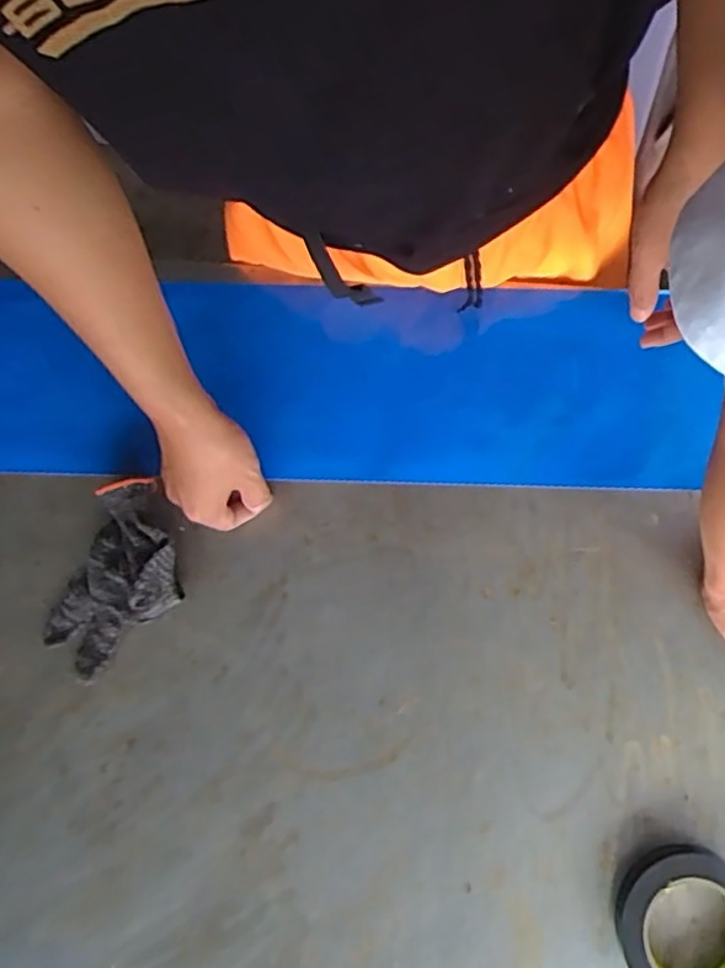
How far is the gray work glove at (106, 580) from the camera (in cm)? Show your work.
Edges: (158, 485), (81, 679)
Real span ≈ 18.5 cm
Apparent span = √((158 - 81)² + (679 - 485)²) = 209 px
Focal length ≈ 700 px
Distance from the camera = focal length · real span / apparent span = 700 · 18.5 / 209 = 62.0 cm
